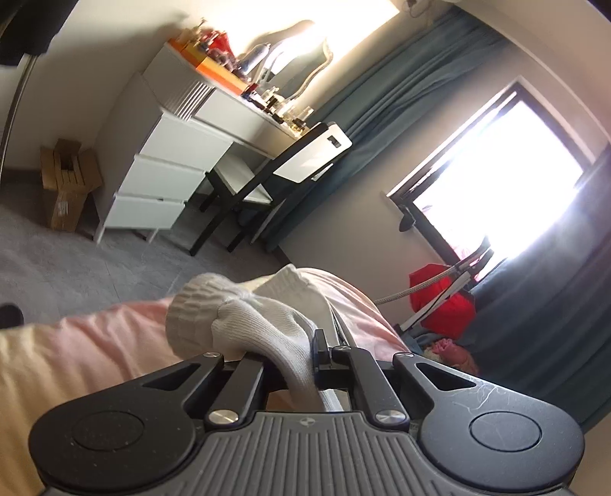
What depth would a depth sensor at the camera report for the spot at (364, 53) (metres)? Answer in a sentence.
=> The spot at (364, 53) lies at roughly 1.44 m from the camera.
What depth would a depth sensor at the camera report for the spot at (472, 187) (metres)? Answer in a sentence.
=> The spot at (472, 187) lies at roughly 1.57 m from the camera.
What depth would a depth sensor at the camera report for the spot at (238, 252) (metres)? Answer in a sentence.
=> The spot at (238, 252) lies at roughly 1.74 m from the camera.
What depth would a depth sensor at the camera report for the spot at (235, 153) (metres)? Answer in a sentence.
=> The spot at (235, 153) lies at roughly 1.51 m from the camera.
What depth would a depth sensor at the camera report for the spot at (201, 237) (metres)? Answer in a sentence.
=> The spot at (201, 237) lies at roughly 1.35 m from the camera.
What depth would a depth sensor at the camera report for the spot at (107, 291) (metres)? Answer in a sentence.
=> The spot at (107, 291) lies at roughly 0.87 m from the camera.
